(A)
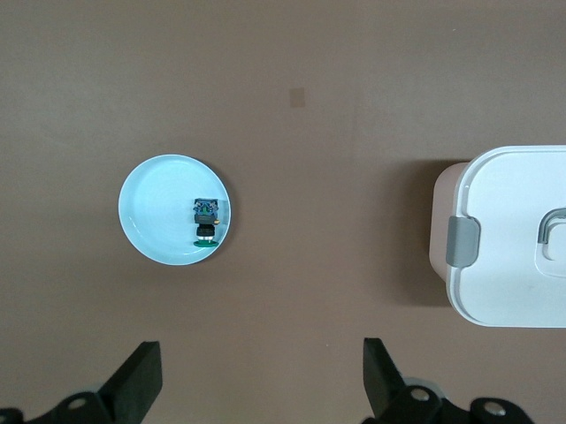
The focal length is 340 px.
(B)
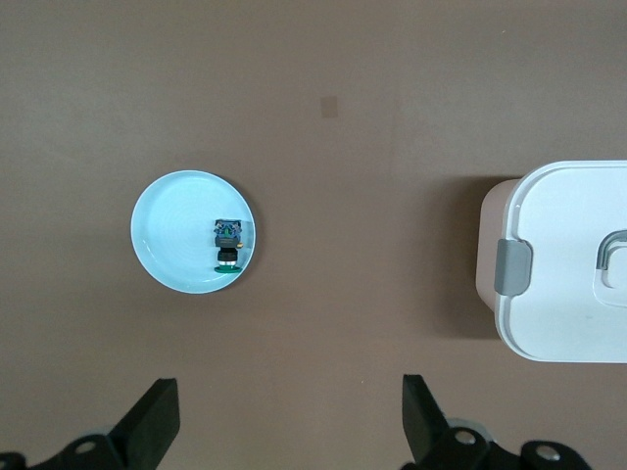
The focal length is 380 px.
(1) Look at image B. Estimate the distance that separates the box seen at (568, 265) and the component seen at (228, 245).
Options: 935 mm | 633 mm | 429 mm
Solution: 429 mm
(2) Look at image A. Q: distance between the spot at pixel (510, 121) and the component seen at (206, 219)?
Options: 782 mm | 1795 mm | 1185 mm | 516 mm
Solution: 516 mm
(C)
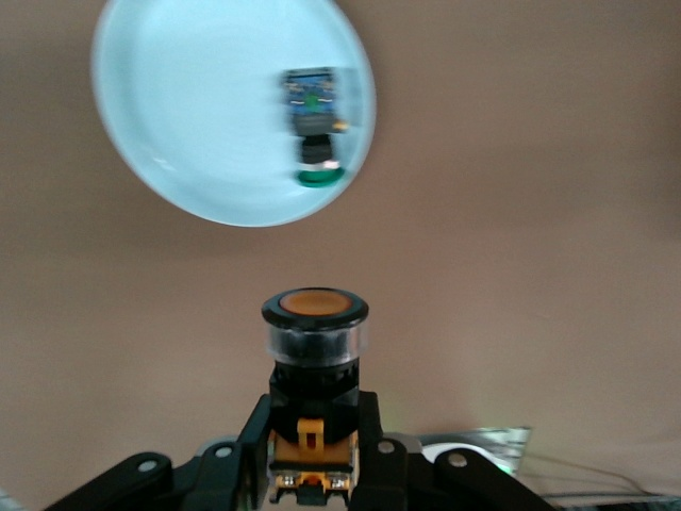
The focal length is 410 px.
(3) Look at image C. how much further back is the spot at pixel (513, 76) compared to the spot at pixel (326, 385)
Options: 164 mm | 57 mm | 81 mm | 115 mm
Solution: 164 mm
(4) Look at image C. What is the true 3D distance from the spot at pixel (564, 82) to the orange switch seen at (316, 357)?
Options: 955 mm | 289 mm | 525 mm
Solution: 289 mm
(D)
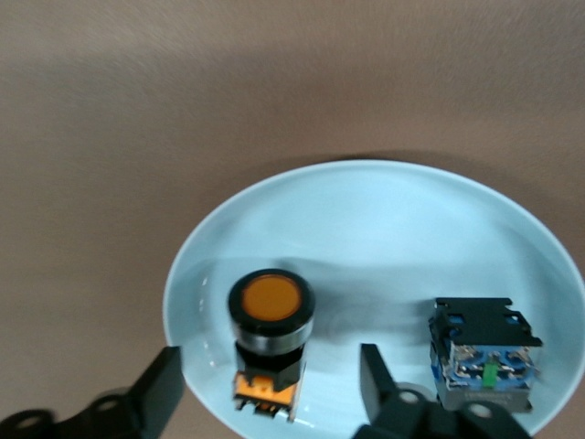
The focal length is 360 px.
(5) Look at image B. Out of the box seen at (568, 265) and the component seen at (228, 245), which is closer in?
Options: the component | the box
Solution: the box
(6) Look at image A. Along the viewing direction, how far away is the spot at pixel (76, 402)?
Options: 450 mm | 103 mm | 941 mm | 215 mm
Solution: 103 mm
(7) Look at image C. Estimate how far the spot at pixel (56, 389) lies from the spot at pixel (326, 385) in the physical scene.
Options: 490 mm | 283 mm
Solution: 490 mm
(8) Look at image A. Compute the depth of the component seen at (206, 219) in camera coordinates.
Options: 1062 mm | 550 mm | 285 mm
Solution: 550 mm
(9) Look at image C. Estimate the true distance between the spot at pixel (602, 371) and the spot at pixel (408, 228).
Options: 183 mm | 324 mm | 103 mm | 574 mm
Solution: 324 mm
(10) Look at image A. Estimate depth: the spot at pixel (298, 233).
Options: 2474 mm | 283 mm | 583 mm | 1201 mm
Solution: 583 mm
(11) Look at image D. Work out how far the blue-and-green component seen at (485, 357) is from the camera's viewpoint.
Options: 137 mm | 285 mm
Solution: 137 mm
